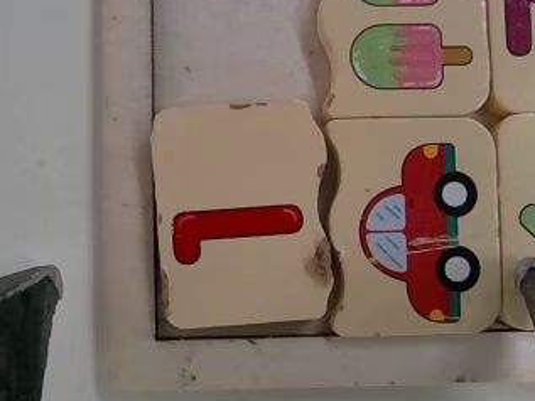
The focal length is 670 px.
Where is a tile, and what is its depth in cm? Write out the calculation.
Position in the image: (238, 167)
Endpoints: (236, 107), (249, 324)
Span in pixels = √((249 − 236)² + (324 − 107)²) = 217 px
Actual span ≈ 3.5 cm
Depth = focal length × actual span / span in pixels = 670 × 3.5 / 217 = 10.8 cm
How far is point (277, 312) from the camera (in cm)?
10.5
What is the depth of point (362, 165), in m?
0.107
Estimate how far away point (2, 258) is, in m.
0.111
